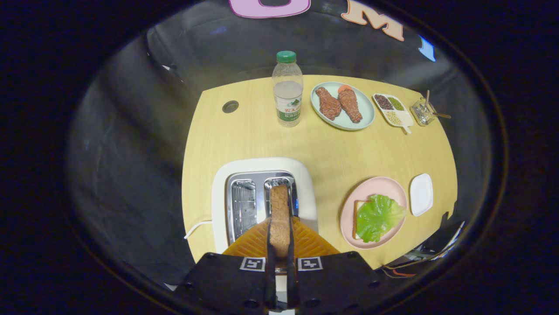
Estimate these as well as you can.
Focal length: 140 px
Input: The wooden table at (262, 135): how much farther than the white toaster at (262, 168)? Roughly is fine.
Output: 21 cm
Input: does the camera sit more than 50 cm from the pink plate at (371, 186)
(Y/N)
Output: N
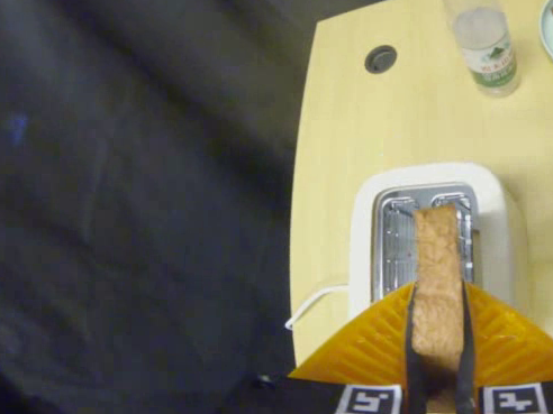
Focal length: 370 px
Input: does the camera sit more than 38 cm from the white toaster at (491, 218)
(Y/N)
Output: N
